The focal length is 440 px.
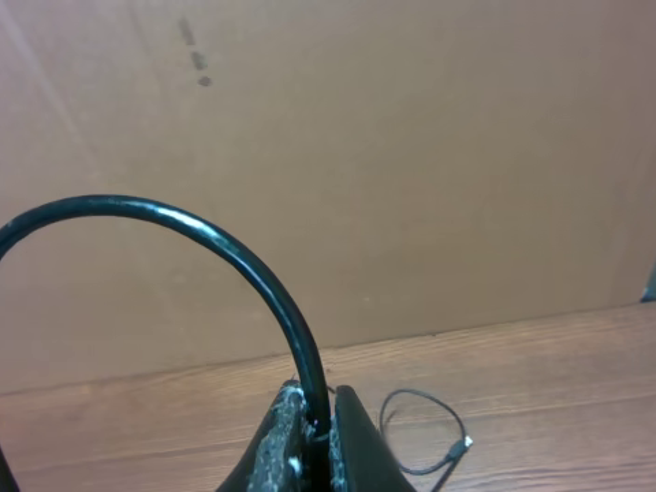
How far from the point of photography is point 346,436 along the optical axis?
0.068 m

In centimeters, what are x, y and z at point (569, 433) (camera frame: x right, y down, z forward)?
(34.6, 26.9, 63.0)

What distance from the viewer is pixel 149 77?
0.534 metres

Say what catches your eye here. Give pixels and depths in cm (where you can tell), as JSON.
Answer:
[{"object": "thicker black cable", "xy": [142, 207]}, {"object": "cardboard wall", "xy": [373, 163], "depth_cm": 60.6}, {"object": "plug", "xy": [459, 446], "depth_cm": 64.8}]

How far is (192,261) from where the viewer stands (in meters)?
0.708

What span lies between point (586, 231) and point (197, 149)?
1.939ft

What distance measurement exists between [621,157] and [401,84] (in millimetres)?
328

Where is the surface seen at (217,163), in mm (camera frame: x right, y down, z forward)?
(-150, -113, 606)

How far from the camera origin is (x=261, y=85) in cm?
54.2

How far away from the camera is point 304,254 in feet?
2.308

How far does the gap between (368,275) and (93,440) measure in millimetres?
570

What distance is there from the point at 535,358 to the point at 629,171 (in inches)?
12.77

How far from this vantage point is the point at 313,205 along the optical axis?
64.8 centimetres

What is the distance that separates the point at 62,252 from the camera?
692 mm

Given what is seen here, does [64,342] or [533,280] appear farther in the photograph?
[64,342]

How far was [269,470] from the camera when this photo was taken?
6.1 cm

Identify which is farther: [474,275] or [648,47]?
[474,275]

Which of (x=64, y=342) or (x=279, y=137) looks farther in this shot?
(x=64, y=342)
